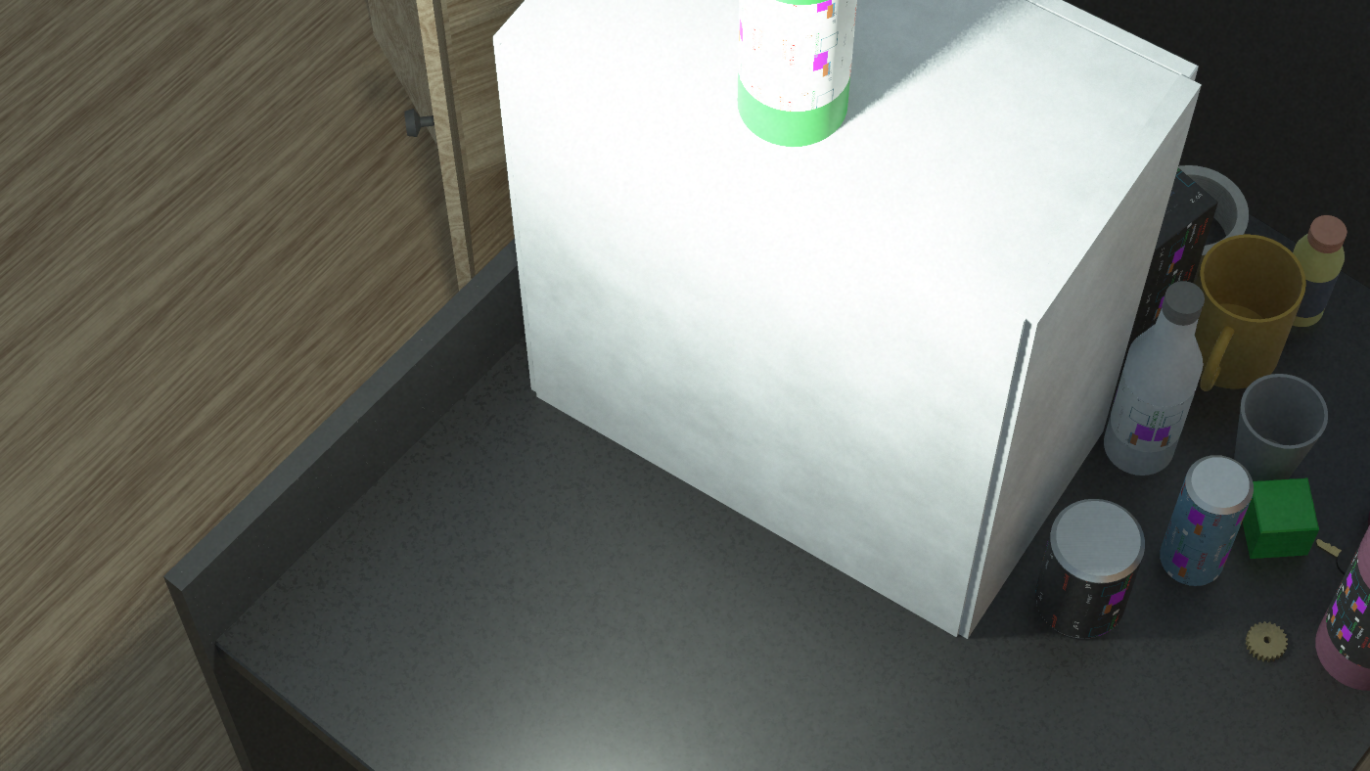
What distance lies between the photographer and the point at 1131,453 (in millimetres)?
2094

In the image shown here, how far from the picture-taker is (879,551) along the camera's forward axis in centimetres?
200.6

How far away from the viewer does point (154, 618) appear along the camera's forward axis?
109.81 inches

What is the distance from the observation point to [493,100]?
3.138 meters

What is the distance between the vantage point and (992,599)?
2058 mm

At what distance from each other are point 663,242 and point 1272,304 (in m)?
0.627

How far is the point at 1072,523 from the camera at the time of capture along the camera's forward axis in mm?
1973

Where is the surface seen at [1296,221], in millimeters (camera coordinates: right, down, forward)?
(687, -184, 2827)

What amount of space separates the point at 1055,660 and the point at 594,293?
0.480 meters

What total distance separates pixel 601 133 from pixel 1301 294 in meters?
0.664

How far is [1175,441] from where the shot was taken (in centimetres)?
209.1

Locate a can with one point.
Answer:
(1089, 567)

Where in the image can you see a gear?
(1262, 647)

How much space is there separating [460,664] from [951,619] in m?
0.398

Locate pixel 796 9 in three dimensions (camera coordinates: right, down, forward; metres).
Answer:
(0.070, -0.236, 1.577)

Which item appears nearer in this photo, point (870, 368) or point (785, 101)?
point (785, 101)

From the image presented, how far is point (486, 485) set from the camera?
211.7cm

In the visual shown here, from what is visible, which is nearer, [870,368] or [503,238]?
[870,368]

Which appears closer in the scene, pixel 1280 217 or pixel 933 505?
pixel 933 505
